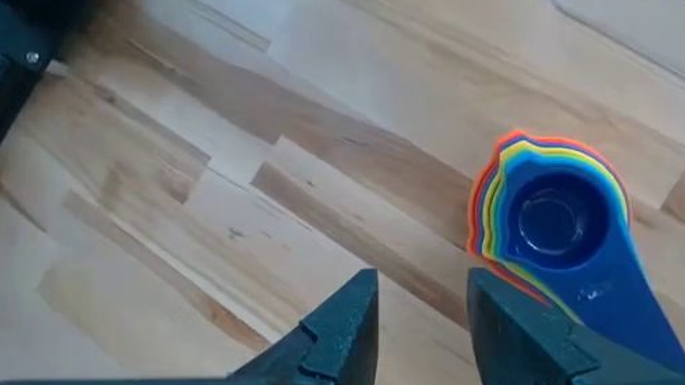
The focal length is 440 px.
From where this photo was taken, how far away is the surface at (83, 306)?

Approximately 373 mm

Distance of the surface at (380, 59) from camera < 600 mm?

Yes

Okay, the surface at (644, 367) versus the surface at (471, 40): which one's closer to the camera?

The surface at (644, 367)

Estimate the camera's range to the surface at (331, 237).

Approximately 320 mm

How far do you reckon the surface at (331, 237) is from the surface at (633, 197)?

Approximately 204 mm

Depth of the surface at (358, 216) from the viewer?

Approximately 316 mm

